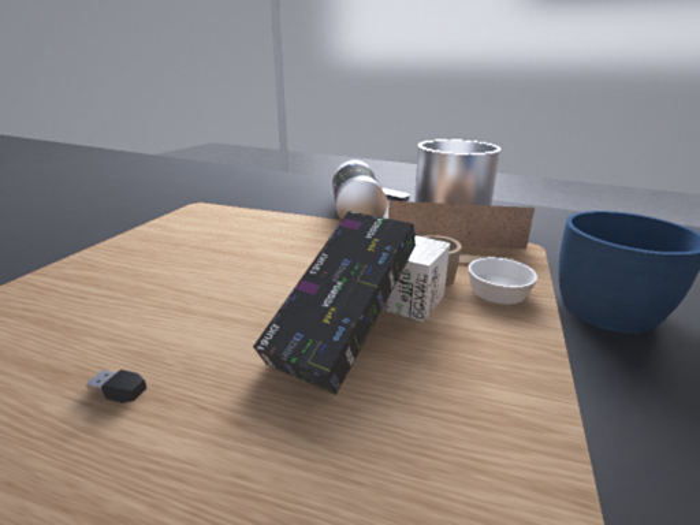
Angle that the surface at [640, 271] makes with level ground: 89 deg
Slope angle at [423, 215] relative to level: 90 deg
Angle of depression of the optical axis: 25 deg
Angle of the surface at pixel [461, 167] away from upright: 0 deg
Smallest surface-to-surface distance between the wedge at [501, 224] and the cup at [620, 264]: 7.3 cm
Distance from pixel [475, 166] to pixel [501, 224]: 7.7 cm
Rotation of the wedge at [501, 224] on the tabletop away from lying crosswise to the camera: 7 deg
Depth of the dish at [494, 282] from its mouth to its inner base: 1.3 cm
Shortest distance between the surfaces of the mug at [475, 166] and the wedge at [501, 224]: 2.6 cm
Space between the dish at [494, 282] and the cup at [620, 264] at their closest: 1.5 cm
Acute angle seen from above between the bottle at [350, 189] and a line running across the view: 85 deg
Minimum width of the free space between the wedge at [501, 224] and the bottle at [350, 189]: 1.3 cm
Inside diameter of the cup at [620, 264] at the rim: 7.6 cm
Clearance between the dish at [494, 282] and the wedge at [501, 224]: 6.6 cm
